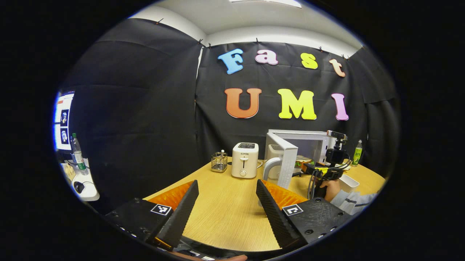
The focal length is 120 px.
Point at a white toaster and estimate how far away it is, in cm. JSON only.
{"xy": [246, 149], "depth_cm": 51.3}
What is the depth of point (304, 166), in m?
0.364
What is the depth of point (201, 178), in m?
0.501
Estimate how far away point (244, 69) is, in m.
0.955
